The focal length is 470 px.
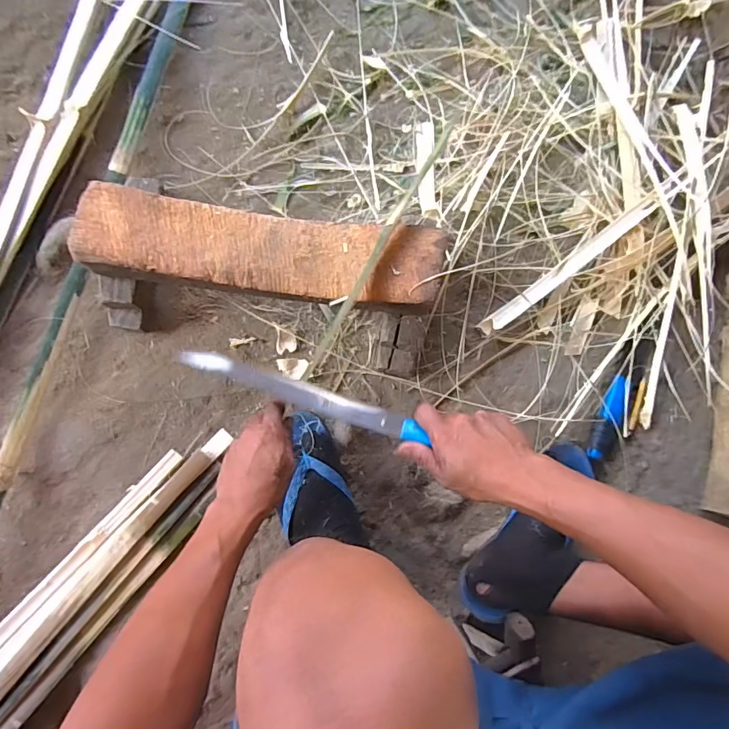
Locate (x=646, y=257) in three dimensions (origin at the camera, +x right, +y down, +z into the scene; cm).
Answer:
(40.6, -15.1, 68.2)

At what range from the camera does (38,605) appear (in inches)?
22.83

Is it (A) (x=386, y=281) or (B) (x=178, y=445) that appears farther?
(B) (x=178, y=445)

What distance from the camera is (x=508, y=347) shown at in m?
0.690

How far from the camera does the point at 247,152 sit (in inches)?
28.90

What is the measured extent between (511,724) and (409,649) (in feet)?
0.971

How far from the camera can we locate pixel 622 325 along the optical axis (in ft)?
2.293

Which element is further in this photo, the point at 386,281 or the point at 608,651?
the point at 608,651

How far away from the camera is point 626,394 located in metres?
0.672

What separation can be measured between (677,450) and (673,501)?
0.285ft

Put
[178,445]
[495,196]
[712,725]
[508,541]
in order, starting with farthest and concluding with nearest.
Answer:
1. [495,196]
2. [178,445]
3. [508,541]
4. [712,725]

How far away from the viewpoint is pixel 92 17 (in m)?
0.722

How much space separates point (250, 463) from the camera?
0.485m

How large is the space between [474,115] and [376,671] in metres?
0.775

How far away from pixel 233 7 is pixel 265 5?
5.0 cm

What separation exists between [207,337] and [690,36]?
0.924 metres

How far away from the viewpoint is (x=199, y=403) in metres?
0.650

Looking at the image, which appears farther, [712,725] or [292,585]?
[712,725]

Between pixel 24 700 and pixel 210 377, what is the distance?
1.514 feet

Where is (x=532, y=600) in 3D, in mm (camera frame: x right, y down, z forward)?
(194, 275, 525)

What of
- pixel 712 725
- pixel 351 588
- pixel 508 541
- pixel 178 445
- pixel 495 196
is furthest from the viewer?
pixel 495 196

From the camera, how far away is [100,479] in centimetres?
61.5

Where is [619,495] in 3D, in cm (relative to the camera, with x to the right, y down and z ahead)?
(20.6, 10.7, 37.1)
